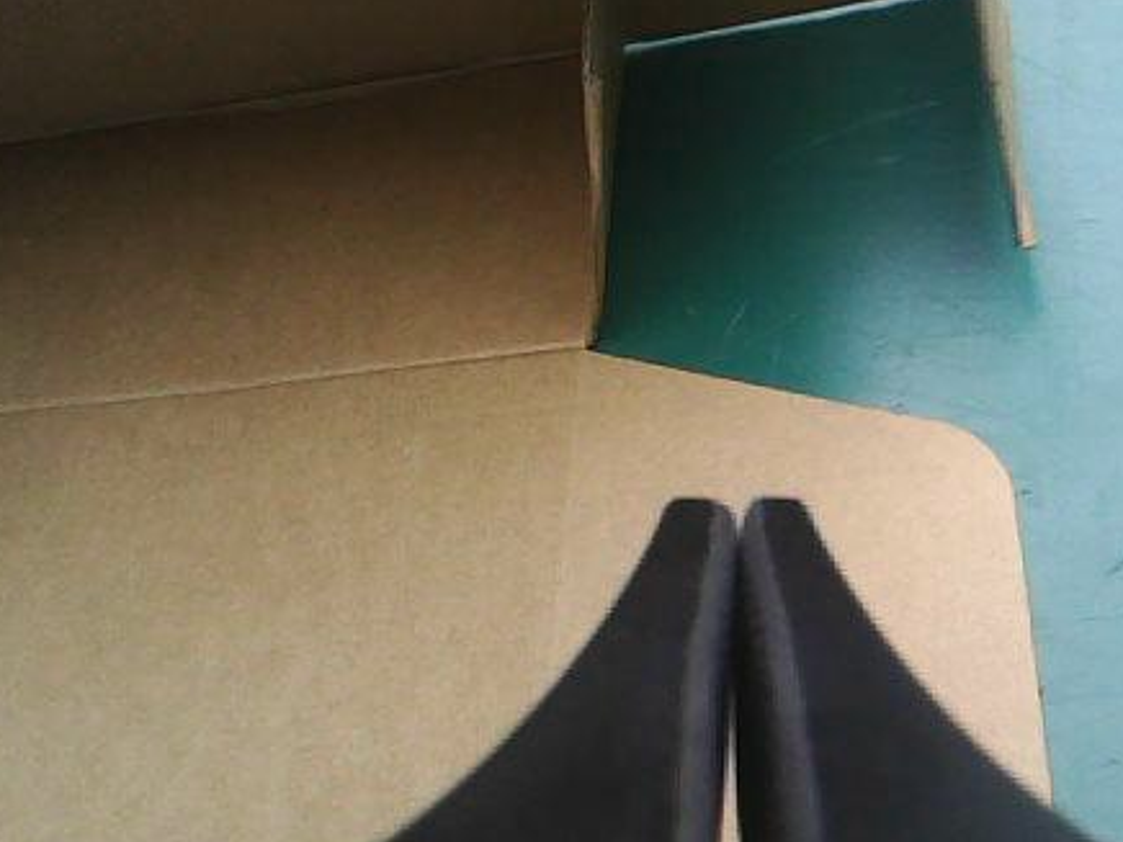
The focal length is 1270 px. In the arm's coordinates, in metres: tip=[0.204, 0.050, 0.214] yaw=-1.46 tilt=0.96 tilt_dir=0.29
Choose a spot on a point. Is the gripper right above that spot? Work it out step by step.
Point: pixel (740, 536)
Where the gripper would land: (903, 836)
Gap right in the picture ~ 0.004 m
Gap up in the picture ~ 0.000 m
Picture right, in the arm's axes = (cos(yaw), sin(yaw)) = (cos(-1.46), sin(-1.46)) = (0.111, -0.994)
Picture up, in the arm's axes = (-sin(yaw), cos(yaw)) = (0.994, 0.111)
Move = gap right * picture right + gap up * picture up = 0.004 * (0.111, -0.994) + 0.000 * (0.994, 0.111) = (0.000, -0.004) m
Goal = tip + move = (0.204, 0.050) + (0.000, -0.004) = (0.204, 0.046) m
Length of the move = sqrt(0.000**2 + (-0.004)**2) = 0.004 m
Lined up (within 0.02 m)? 0.004 < 0.02, so yes
